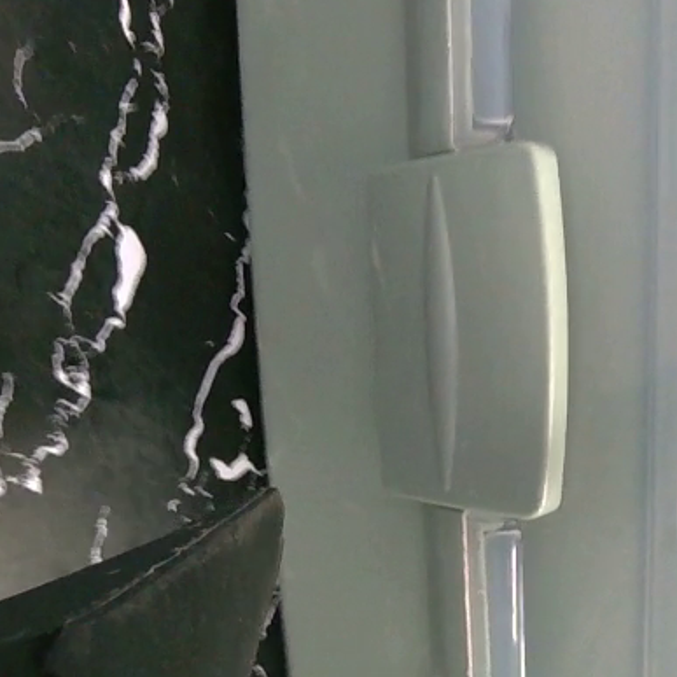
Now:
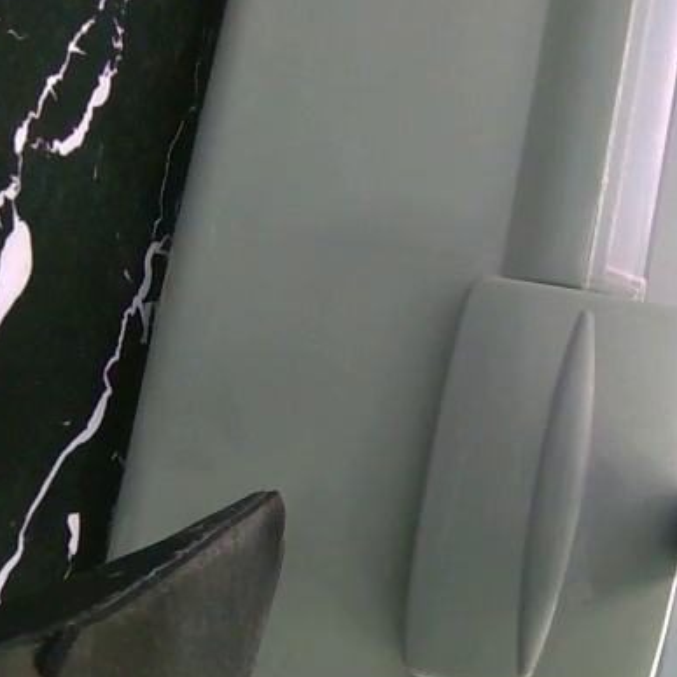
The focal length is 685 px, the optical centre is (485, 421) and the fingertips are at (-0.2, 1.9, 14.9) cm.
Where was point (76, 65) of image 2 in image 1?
[130, 116]
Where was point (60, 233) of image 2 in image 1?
[159, 226]
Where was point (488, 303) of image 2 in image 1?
[374, 194]
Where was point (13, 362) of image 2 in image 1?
[154, 314]
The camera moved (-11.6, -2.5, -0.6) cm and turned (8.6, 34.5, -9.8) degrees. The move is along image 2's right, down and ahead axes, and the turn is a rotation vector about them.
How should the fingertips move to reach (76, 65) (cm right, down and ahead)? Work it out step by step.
Match in image 1: (130, 116)
Lens distortion: small
With the camera's turn undone = (130, 116) rotated by (-8.6, -34.5, 9.8) degrees = (-566, -80)
Parallax in x = -566 − 76 = -642 px
Pixels from centre = -566 − 485 = -1051 px
Depth = (focal length × move right − pixels from centre × move ahead) / parallax = (685 × (-11.6) − (-1051) × (-0.6)) / (-642) = (-7946 − 630.6) / (-642) = -8576.6 / (-642) = 13.4 cm
Right of the camera ≈ -8.1 cm
Down from the camera ≈ -7.1 cm
Offset = (right, down, depth) − fingertips = (-8.1, -7.1, 13.4) − (-0.2, 1.9, 14.9) = (-7.9, -9.0, -1.5) cm
Would closing now pinch that exact spot? no
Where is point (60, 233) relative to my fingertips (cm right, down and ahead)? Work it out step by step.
Match in image 1: (159, 226)
Lens distortion: small
With the camera's turn undone = (159, 226) rotated by (-8.6, -34.5, 9.8) degrees = (-561, 100)
Parallax in x = -561 − 60 = -621 px
Pixels from centre = -561 − 485 = -1046 px
Depth = (focal length × move right − pixels from centre × move ahead) / parallax = (685 × (-11.6) − (-1046) × (-0.6)) / (-621) = (-7946 − 627.6) / (-621) = -8573.6 / (-621) = 13.8 cm
Right of the camera = (x − centre x) × depth / focal length = (60 − 485) × 13.8 / 685 = -8.6 cm
Down from the camera = (y − centre y) × depth / focal length = (233 − 421) × 13.8 / 685 = -3.8 cm
Offset = (right, down, depth) − fingertips = (-8.6, -3.8, 13.8) − (-0.2, 1.9, 14.9) = (-8.4, -5.7, -1.1) cm
Would closing now pinch that exact spot? no
